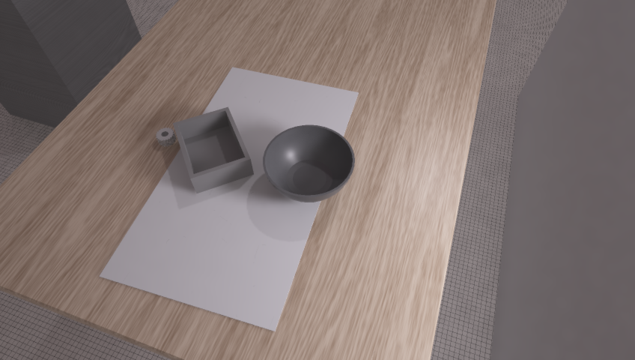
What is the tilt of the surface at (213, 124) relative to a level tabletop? 90°
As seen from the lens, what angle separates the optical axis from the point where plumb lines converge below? 36°
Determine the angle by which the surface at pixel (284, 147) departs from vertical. 27°
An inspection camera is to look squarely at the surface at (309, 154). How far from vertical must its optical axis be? 42°
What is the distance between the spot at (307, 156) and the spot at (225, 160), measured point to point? 0.118 meters
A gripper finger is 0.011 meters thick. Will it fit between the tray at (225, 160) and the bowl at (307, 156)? Yes
